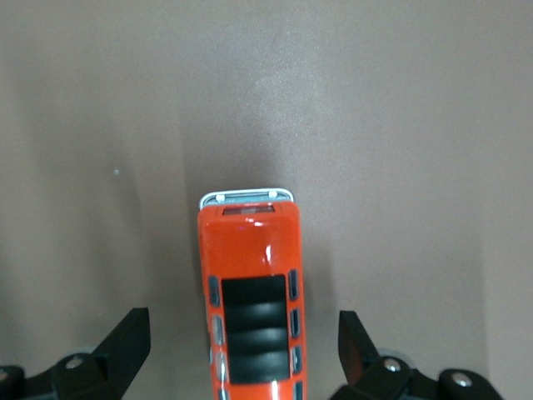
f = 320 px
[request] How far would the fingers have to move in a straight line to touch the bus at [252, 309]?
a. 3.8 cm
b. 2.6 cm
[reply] b. 2.6 cm
